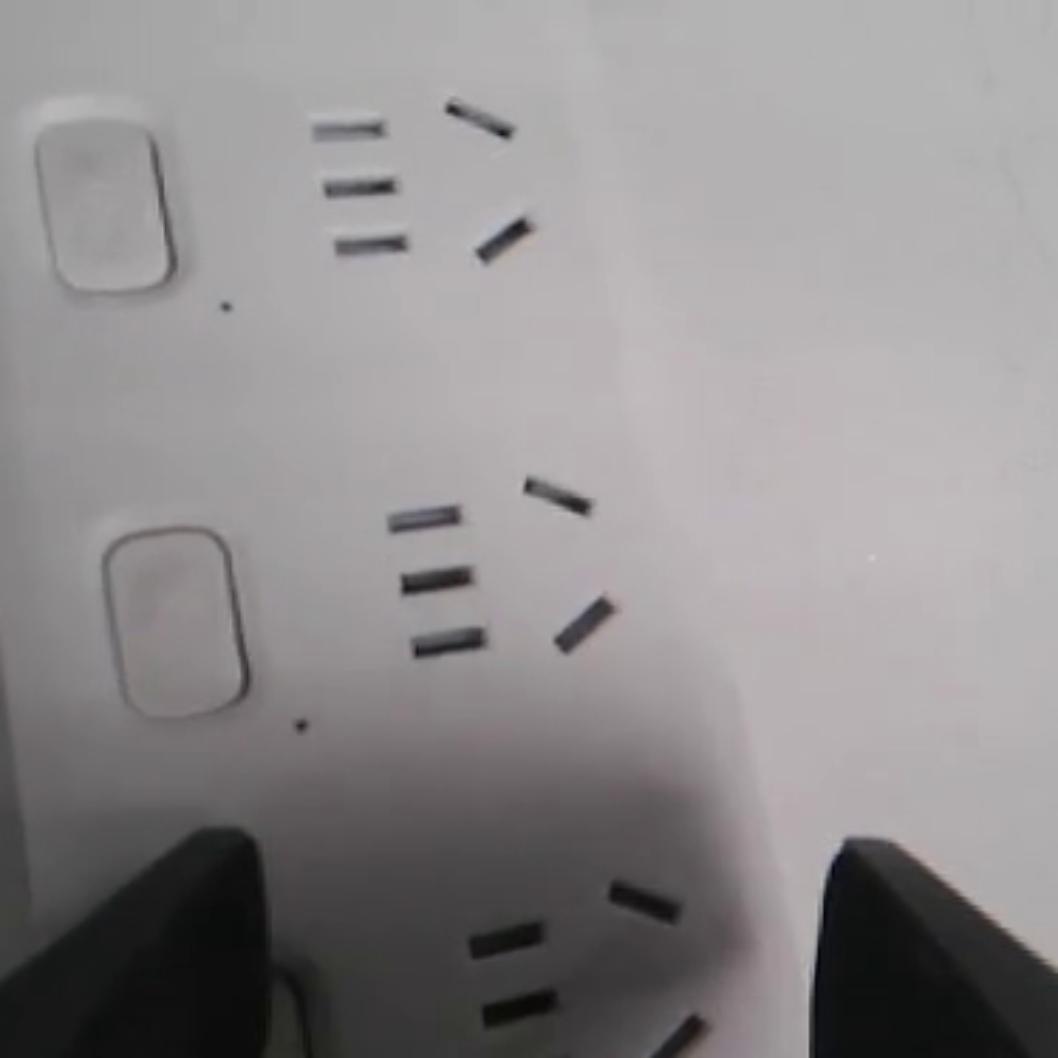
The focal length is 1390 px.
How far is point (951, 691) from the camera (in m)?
0.169
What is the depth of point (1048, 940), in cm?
16.7
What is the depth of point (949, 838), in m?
0.166
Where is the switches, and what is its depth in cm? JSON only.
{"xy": [173, 620], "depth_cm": 12.7}
